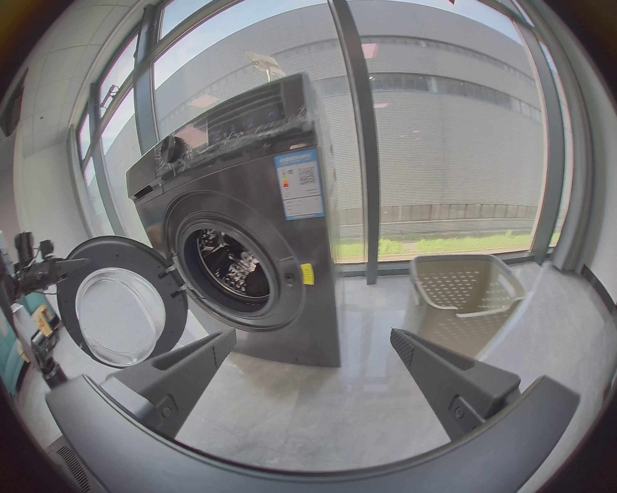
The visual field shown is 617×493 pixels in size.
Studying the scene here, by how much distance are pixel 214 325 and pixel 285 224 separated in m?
0.549

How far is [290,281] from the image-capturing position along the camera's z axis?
369 millimetres

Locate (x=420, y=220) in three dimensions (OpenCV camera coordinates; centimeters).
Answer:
(62.3, -14.2, 82.8)

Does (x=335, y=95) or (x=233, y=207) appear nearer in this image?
(x=233, y=207)

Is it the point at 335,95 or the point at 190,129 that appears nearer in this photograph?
the point at 190,129

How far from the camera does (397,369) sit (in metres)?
0.491

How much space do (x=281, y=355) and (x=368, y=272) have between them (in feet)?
2.053

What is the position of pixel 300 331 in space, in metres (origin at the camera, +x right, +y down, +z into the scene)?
(-0.024, 0.247, 0.451)

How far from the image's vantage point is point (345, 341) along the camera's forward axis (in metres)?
0.653

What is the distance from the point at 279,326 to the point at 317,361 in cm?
22.7

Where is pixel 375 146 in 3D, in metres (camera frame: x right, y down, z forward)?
(0.282, -0.422, 0.616)

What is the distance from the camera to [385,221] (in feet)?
2.850

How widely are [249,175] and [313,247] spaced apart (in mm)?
172

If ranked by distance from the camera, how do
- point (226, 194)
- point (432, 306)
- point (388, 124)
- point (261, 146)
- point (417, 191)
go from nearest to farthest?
point (261, 146) < point (226, 194) < point (432, 306) < point (388, 124) < point (417, 191)

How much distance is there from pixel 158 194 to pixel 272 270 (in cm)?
35.0

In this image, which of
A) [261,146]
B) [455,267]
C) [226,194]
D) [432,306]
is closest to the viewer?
[261,146]

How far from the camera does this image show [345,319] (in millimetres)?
762

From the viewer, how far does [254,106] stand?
0.206 meters

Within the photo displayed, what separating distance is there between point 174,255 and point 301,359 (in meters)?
0.566

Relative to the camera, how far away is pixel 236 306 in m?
0.509

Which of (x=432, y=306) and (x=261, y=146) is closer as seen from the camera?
(x=261, y=146)

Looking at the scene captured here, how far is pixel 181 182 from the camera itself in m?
0.292

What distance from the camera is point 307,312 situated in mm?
404
